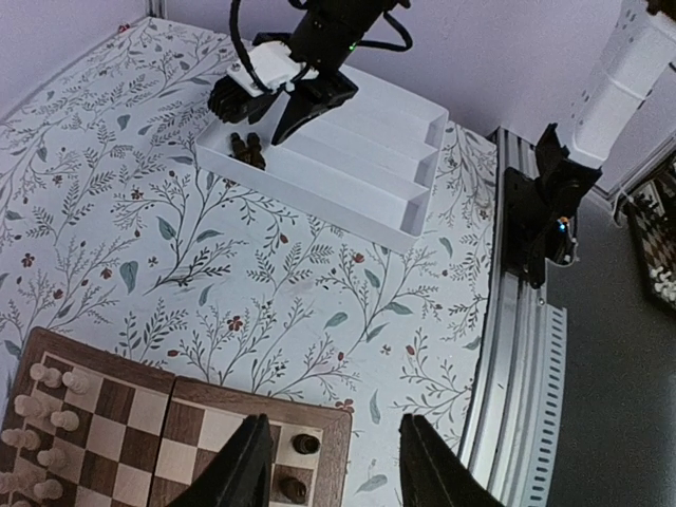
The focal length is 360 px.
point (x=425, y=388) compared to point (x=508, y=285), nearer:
point (x=425, y=388)
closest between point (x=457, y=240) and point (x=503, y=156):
point (x=457, y=240)
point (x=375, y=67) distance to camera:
58.0 centimeters
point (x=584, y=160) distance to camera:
32.2 centimeters
